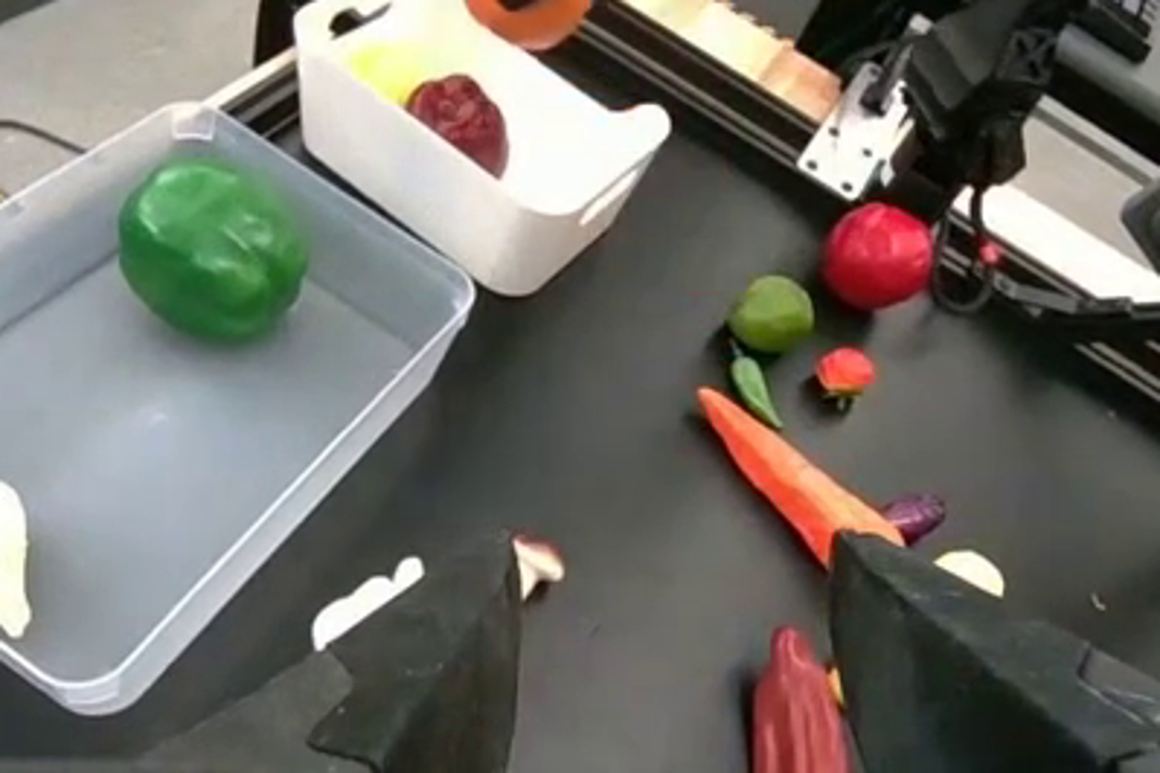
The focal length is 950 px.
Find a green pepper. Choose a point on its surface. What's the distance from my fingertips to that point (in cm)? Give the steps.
Where the fingertips would meet: pixel (679, 569), depth: about 11.0 cm
Green pepper: pixel (213, 239), depth: about 43.4 cm
Forward = object depth - fingertip depth = 43.4 - 11.0 = 32.4 cm
Right of the fingertips: about -18.5 cm
Down from the fingertips: about -9.5 cm
Total distance = sqrt(forward^2 + right^2 + down^2) = sqrt(32.4^2 + (-18.5)^2 + (-9.5)^2) = 38.5 cm
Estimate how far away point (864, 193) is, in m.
0.700
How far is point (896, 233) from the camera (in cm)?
60.4
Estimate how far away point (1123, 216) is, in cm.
165.2
